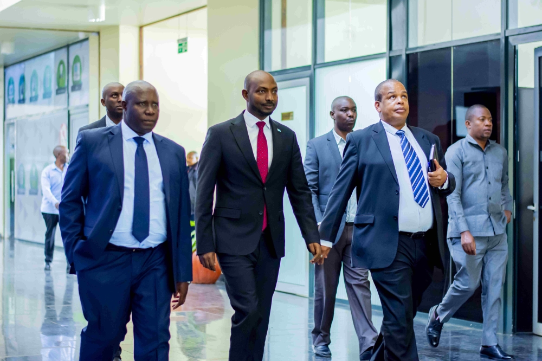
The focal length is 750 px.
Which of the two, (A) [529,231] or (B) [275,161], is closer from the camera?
(B) [275,161]

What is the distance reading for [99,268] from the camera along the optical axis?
3.95 meters

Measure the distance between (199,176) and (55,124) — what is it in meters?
14.2

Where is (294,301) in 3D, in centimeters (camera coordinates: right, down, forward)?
(29, 152, 950)

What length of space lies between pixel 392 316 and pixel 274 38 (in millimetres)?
6633

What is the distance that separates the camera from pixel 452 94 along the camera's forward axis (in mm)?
7934

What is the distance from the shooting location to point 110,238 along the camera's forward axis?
392 cm

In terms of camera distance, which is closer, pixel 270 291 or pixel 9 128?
pixel 270 291

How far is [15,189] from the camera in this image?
20.6 metres

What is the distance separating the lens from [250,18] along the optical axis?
424 inches

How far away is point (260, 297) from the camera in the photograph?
4.62m

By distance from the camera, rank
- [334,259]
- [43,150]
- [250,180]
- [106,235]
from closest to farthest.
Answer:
[106,235]
[250,180]
[334,259]
[43,150]

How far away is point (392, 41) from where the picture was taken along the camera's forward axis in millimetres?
8656

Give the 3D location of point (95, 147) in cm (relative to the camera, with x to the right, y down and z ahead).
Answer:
(-93, -18, 399)

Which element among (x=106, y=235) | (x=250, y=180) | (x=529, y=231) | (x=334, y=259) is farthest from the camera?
(x=529, y=231)

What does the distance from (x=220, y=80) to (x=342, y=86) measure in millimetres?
2344

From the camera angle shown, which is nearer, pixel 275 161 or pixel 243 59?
pixel 275 161

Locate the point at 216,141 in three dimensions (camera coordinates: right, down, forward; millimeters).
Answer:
(-335, -238, 4629)

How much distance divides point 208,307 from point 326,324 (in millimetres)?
2953

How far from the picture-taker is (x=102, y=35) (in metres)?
15.3

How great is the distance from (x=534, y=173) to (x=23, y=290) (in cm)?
679

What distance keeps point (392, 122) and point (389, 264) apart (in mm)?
908

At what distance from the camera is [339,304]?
9.16 meters
